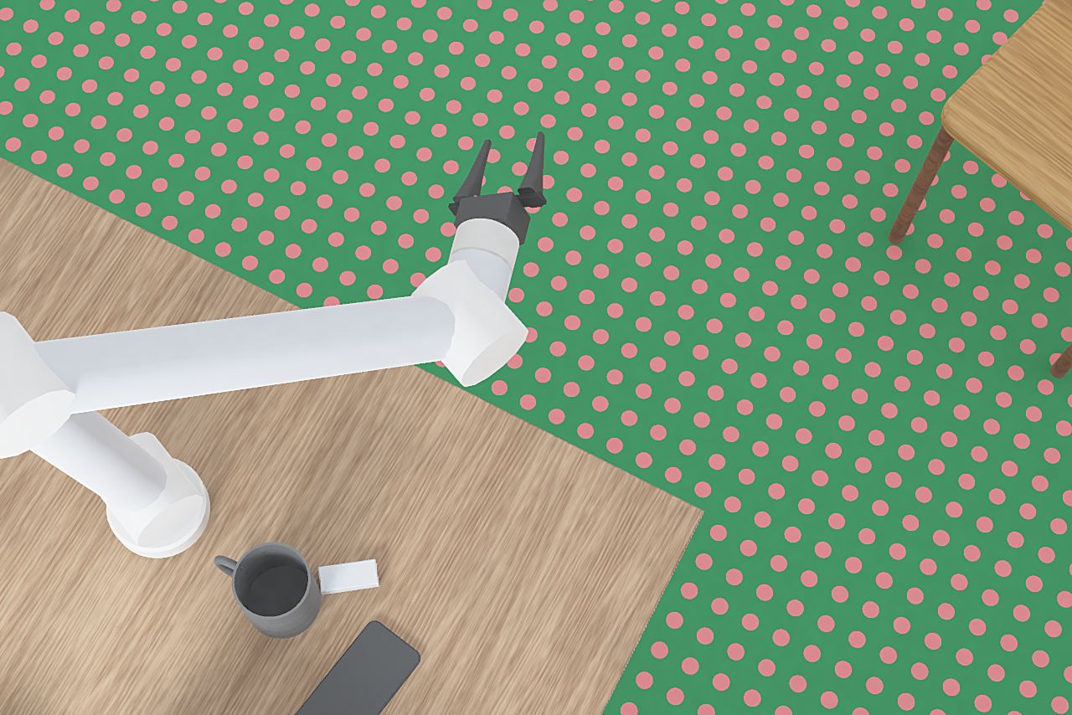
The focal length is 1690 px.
<question>Tell me how far it is between the block at pixel (x=348, y=577) and the mug at pixel (x=274, y=588). (in metres) Leave out the unit.</question>
<answer>0.09</answer>
<question>How wide does the mug measure in metres? Leave out the unit.</question>
<answer>0.09</answer>
<question>For this image, determine the depth of the mug. (in metres) Leave out the unit.</question>
<answer>1.98</answer>
